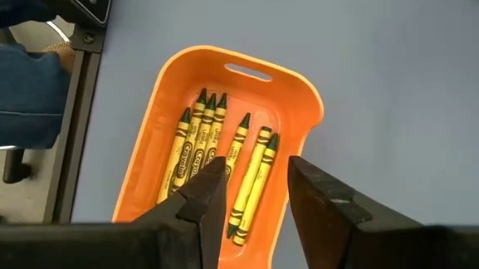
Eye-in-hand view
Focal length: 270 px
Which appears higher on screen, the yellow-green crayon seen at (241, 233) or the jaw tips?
the jaw tips
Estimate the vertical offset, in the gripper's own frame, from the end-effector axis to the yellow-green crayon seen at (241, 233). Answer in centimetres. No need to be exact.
10 down
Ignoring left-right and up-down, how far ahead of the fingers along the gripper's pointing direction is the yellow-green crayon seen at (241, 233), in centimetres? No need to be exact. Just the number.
7
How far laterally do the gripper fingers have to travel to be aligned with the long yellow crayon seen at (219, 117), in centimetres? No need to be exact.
2 to the left
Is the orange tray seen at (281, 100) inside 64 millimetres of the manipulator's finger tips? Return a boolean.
false
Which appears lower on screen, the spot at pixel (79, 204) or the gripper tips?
the spot at pixel (79, 204)
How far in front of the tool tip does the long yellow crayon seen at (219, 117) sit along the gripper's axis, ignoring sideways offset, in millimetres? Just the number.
107
